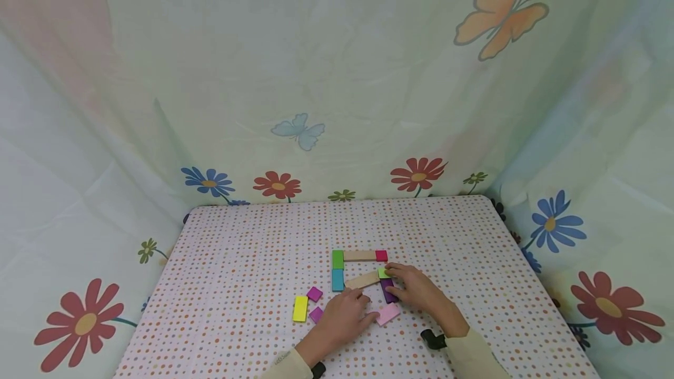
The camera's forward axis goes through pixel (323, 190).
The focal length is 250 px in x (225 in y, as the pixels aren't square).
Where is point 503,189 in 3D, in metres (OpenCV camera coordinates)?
(0.579, -0.004, 0.806)

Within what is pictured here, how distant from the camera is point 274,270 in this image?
2.311 ft

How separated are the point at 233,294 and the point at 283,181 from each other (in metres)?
0.372

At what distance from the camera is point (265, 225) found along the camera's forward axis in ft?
2.688

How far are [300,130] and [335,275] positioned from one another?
1.383 feet

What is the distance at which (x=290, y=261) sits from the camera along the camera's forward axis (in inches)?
28.29

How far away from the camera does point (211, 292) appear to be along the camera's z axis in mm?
674

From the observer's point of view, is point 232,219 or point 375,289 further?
point 232,219

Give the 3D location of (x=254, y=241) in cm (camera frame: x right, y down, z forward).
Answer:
(-21.5, 17.6, 77.9)

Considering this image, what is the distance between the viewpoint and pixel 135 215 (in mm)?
657

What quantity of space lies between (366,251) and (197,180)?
0.561m

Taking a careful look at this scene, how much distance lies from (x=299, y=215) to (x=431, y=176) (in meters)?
0.434

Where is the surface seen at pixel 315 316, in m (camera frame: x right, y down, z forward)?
(-0.019, 0.337, 0.605)

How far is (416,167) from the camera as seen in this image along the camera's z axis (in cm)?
71.3

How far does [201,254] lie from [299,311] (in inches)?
14.17

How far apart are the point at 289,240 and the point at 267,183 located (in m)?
0.208

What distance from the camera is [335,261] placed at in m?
0.690

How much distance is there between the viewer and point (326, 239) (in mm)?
760

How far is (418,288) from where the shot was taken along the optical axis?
53.0 centimetres

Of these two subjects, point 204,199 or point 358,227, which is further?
point 204,199

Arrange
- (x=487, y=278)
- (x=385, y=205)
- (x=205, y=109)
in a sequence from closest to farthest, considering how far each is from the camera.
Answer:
1. (x=205, y=109)
2. (x=487, y=278)
3. (x=385, y=205)

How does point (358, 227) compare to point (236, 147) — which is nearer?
point (236, 147)

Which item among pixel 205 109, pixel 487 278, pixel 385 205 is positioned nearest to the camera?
pixel 205 109
